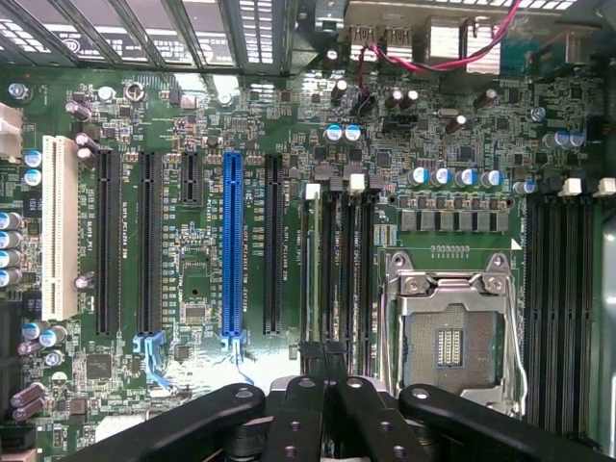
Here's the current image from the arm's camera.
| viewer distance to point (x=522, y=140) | 21 cm |
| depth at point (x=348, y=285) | 20 cm |
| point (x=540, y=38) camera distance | 19 cm |
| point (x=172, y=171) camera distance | 19 cm |
